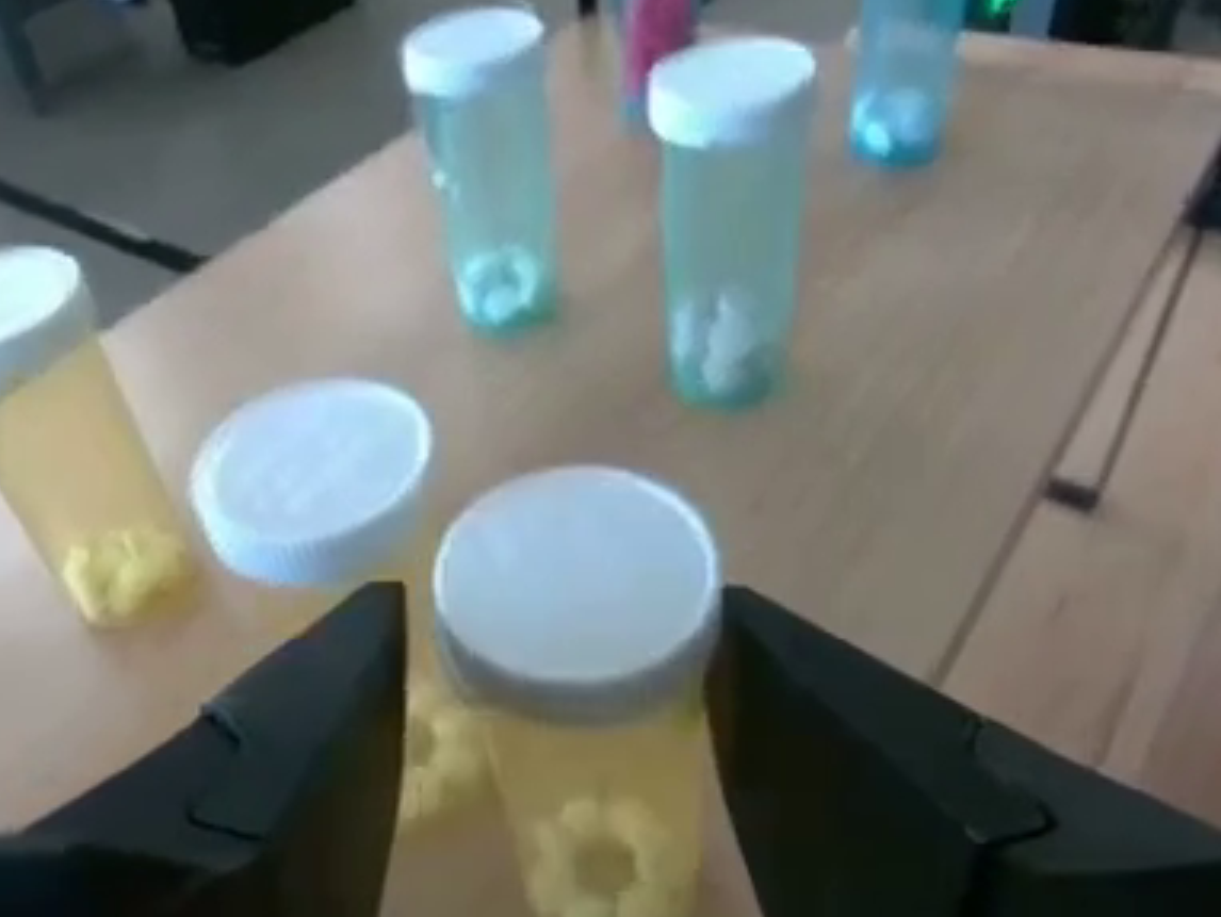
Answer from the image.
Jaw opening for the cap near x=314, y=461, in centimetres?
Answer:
2.6cm
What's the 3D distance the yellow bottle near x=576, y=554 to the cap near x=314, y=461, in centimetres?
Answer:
3.3cm
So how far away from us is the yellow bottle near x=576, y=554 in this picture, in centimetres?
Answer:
9.5cm
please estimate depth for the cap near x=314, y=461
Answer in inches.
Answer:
4.4in
